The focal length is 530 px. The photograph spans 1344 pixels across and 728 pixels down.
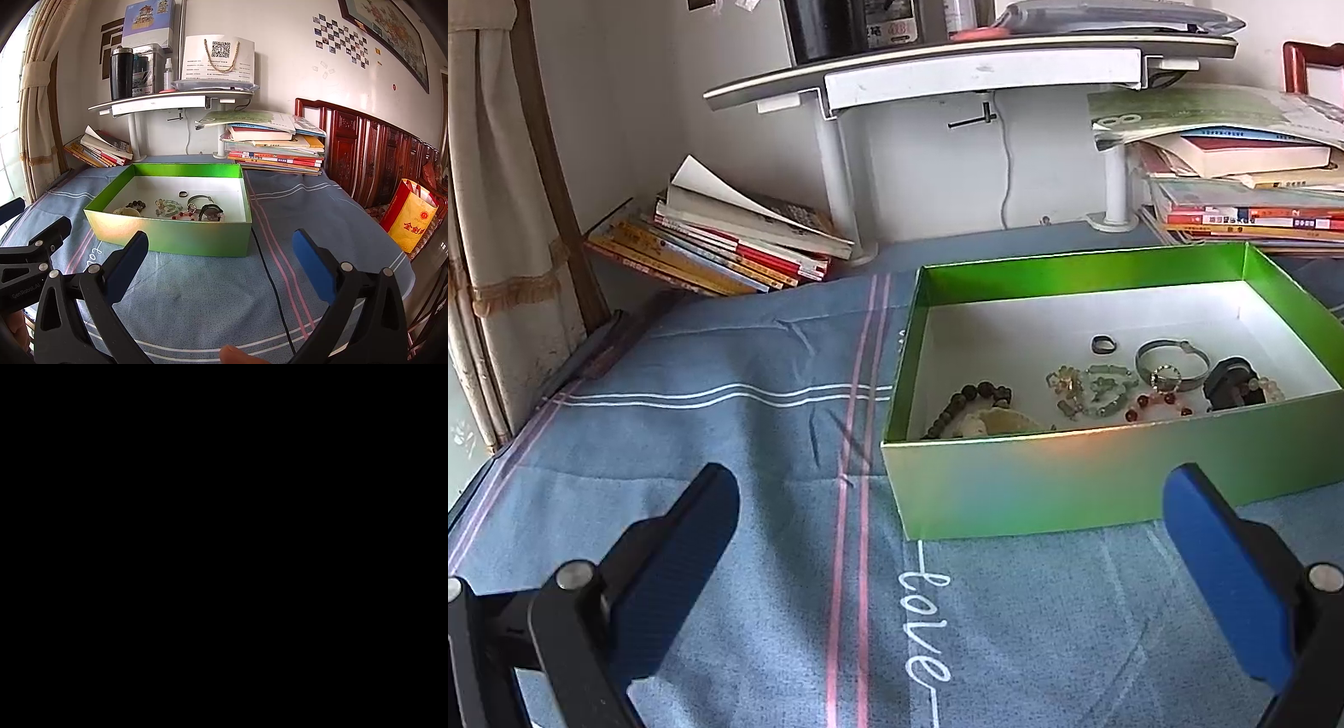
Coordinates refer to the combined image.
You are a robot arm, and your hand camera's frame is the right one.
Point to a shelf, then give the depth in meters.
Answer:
[976,71], 0.337 meters

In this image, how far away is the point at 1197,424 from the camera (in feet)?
0.68

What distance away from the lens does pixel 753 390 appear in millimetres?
421

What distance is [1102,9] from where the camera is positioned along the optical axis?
0.34 m

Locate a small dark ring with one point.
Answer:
[1105,344]

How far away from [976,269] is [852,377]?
0.430 feet

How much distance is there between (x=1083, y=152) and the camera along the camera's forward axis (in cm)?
62.2

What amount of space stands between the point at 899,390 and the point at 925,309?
0.13m

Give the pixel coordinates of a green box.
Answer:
[1129, 485]

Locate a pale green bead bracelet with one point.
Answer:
(1090, 387)

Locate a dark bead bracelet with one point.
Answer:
[976,395]

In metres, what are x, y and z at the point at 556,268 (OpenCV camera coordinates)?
(-0.358, -0.089, 0.458)

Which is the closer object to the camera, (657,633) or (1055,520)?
(657,633)

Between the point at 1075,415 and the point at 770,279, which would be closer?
the point at 1075,415

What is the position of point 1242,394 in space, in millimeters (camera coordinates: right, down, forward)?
(222, 25, 287)

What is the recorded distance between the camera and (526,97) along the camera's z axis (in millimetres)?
406

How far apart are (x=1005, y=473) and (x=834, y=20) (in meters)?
0.37

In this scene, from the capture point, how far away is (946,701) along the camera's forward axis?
195 millimetres

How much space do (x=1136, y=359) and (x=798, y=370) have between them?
27.5 cm

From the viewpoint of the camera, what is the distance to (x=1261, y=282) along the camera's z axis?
33.4 cm

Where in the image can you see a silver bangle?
(1171, 361)

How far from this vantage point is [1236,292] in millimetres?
370
